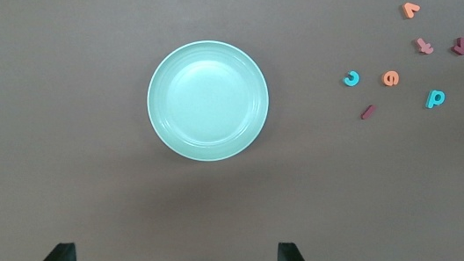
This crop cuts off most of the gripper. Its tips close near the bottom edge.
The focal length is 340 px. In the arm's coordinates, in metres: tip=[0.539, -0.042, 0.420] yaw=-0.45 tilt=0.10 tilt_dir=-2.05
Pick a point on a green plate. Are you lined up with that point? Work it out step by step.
Green plate: at (207, 90)
Spot straight below the gripper: (194, 112)
Offset right in the image ≈ 0.024 m
Offset up in the image ≈ 0.035 m
Image right, in the arm's axes = (cos(yaw), sin(yaw)) = (cos(-0.45), sin(-0.45)) = (0.900, -0.435)
Image up, in the arm's axes = (-sin(yaw), cos(yaw)) = (0.435, 0.900)
Move = offset right * image right + offset up * image up = 0.024 * (0.900, -0.435) + 0.035 * (0.435, 0.900) = (0.037, 0.021) m
Goal = tip + move = (0.539, -0.042) + (0.037, 0.021) = (0.576, -0.021) m
Length of the move = sqrt(0.037^2 + 0.021^2) = 0.043 m
Lined up (within 0.02 m)? 0.043 >= 0.02, so no
